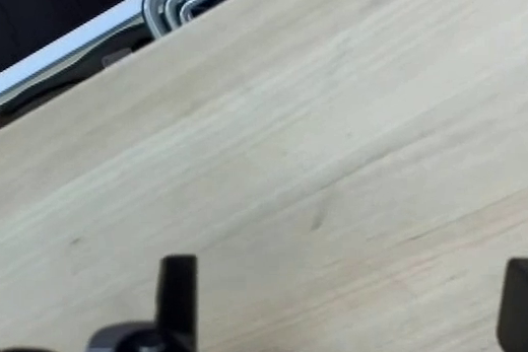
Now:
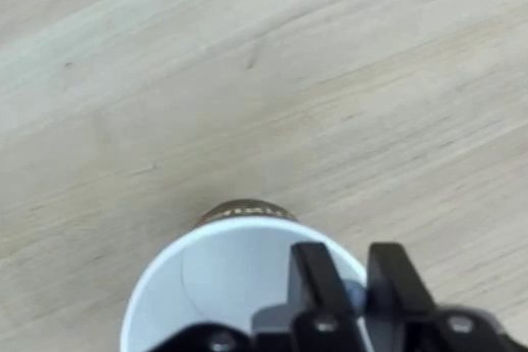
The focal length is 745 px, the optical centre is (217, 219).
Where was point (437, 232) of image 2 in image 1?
out of view
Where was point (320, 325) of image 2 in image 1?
on the gripper
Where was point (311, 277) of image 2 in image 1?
on the gripper
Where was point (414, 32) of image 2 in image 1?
out of view
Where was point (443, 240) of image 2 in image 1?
out of view
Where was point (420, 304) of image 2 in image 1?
on the gripper
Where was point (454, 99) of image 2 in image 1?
out of view
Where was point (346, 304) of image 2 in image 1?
on the gripper
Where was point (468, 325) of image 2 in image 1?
on the gripper
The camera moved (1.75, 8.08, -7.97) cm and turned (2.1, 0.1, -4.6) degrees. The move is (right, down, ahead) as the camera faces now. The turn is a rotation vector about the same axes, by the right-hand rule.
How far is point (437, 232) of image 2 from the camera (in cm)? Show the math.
Match in image 1: out of view, so can't triangulate
Depth by eye ≈ 34.0 cm
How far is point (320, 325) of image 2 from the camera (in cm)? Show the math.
Match in image 1: it moves with the camera, so can't triangulate
Depth by eye ≈ 12.6 cm
